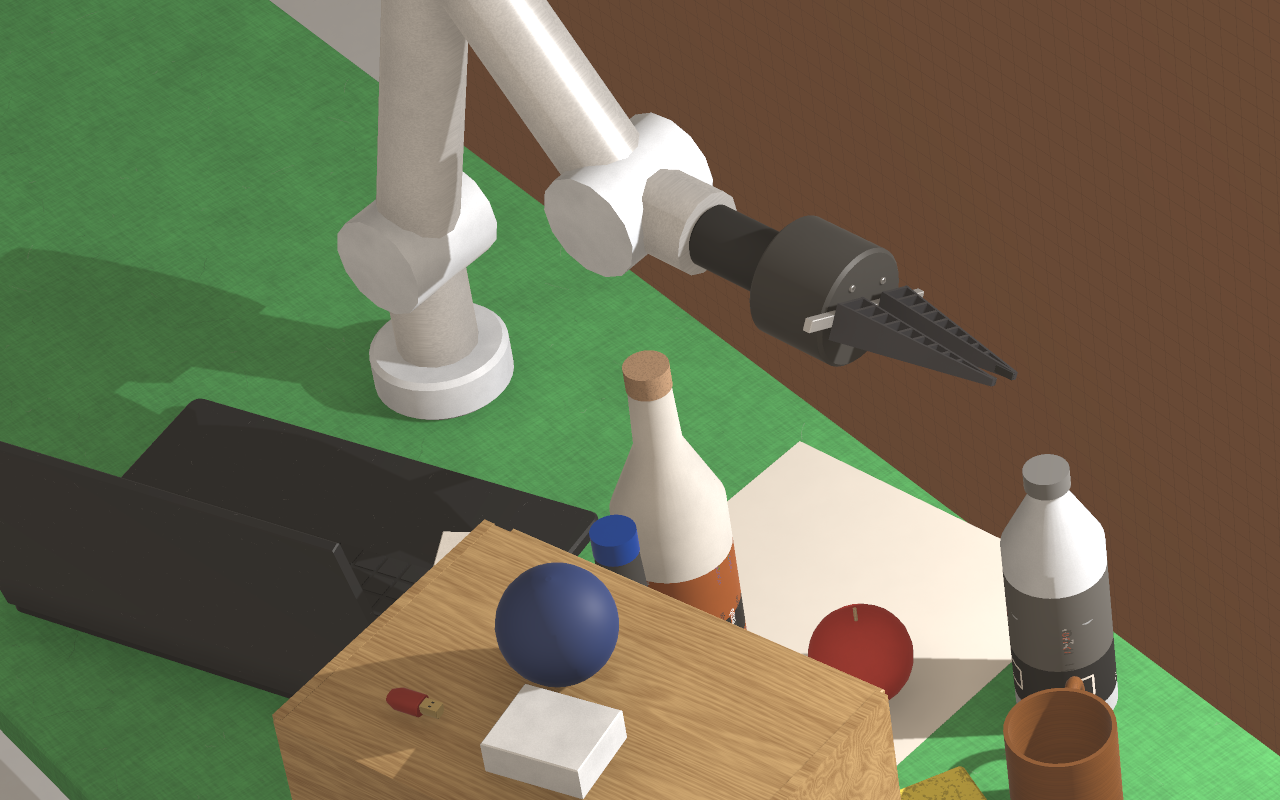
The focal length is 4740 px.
I want to know how far the bottle at pixel column 1057, row 588 is from the point at column 860, row 341. Reply in plain English.
=> The distance is about 0.20 meters.
distance from the point at column 1033, row 205 to the box at pixel column 553, row 741? Reply in plain English.
=> Close to 1.14 meters.
Distance from the plug at pixel column 414, row 703 to the mug at pixel column 1063, row 746? Reply in plain English.
=> roughly 0.50 meters
